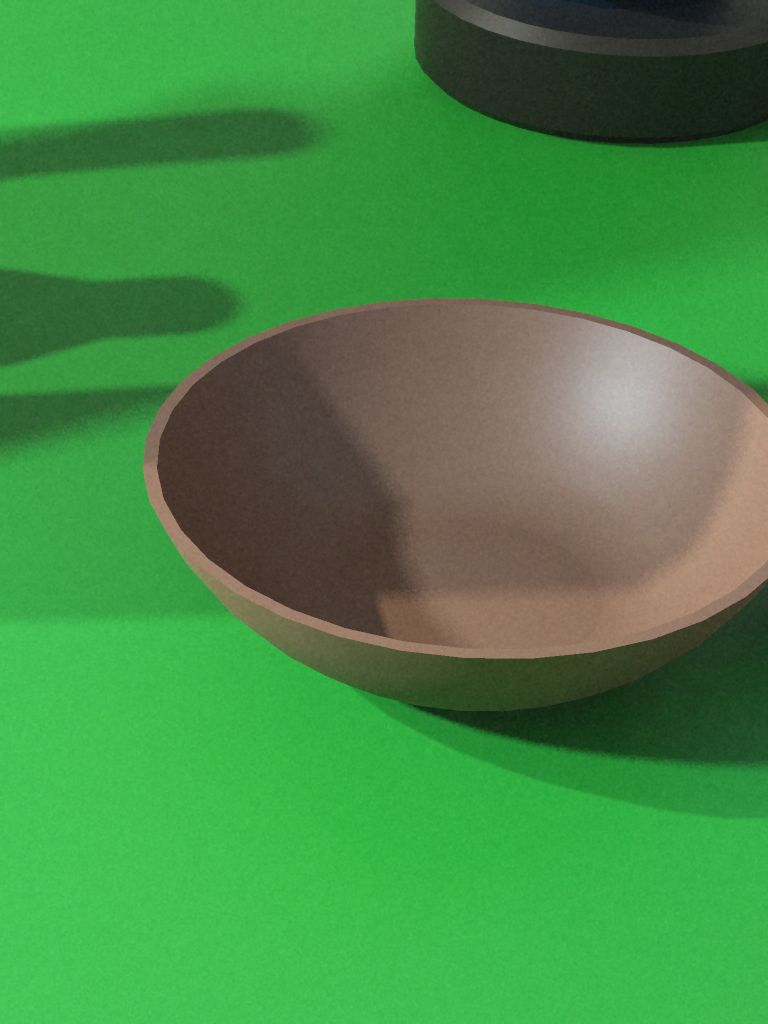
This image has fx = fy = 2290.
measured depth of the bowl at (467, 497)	21 inches
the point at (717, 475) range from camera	20 inches
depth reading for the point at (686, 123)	28 inches
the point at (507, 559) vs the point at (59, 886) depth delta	3 inches
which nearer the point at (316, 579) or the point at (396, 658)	the point at (396, 658)
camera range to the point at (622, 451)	21 inches
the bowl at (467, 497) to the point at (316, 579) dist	2 inches
